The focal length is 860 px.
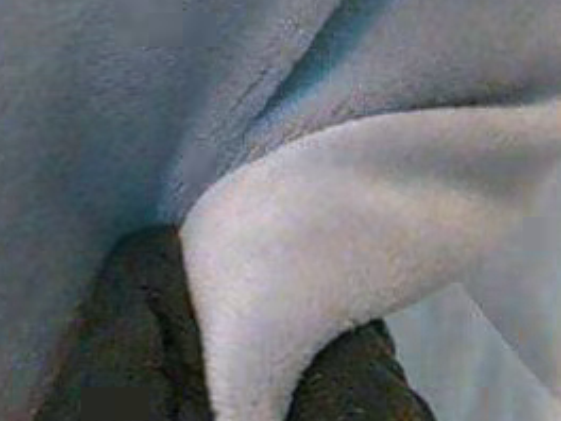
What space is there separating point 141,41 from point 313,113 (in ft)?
0.063

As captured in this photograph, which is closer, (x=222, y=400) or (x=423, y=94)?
(x=222, y=400)

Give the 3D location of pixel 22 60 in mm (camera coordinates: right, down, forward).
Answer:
(-24, -14, 79)

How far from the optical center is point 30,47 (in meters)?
0.079

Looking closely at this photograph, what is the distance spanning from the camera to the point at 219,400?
0.067m

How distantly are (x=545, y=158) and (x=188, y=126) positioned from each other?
0.140 feet

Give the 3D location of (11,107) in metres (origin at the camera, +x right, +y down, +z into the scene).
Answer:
(-0.025, -0.010, 0.079)

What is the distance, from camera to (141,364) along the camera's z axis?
6.7 centimetres

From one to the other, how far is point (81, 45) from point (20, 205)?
17mm

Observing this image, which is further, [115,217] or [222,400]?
[115,217]

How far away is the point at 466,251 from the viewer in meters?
0.094

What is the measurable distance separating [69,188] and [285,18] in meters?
0.028

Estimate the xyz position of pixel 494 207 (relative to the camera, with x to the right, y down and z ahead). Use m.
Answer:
(0.023, 0.000, 0.100)

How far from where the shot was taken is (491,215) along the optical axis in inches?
3.91

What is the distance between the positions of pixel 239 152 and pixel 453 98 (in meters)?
0.024

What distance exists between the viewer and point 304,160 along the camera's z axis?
0.284 ft

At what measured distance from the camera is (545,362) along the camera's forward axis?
24.6cm

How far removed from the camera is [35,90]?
0.080m

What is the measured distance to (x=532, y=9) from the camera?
101 millimetres

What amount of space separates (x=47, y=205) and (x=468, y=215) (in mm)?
44
